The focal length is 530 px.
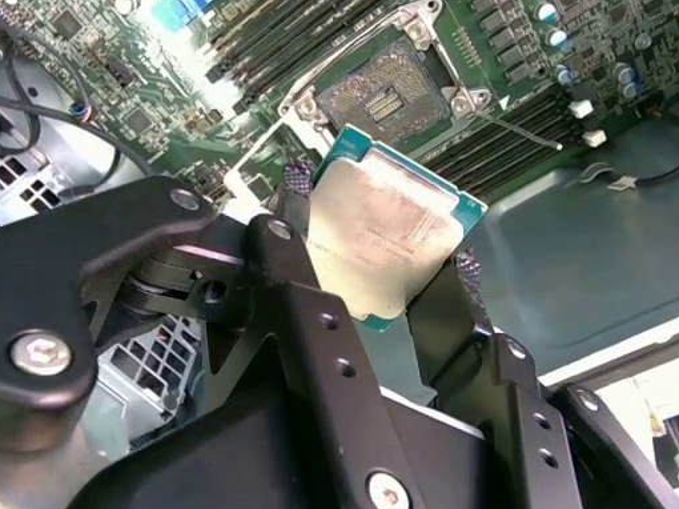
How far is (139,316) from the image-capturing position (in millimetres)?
99

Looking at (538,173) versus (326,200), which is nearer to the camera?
(326,200)

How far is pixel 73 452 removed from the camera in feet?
0.205

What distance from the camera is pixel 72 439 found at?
0.064 metres

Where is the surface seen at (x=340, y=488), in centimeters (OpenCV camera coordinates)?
(0.0, 2.7, 6.0)

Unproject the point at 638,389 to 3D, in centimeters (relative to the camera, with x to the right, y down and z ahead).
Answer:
(24.4, 11.0, 42.7)

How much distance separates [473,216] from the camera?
0.145 meters

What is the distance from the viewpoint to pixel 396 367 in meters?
0.276

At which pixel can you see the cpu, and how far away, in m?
[389, 227], 0.143 m

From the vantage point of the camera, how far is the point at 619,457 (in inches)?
3.86

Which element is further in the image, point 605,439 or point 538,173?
point 538,173

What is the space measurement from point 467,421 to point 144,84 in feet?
0.866

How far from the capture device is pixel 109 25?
279mm

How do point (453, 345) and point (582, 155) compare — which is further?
point (582, 155)

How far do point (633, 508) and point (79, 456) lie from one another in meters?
0.091

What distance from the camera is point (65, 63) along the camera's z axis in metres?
0.283

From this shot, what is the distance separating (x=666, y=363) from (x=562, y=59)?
0.550 feet

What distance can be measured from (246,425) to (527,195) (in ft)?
0.951
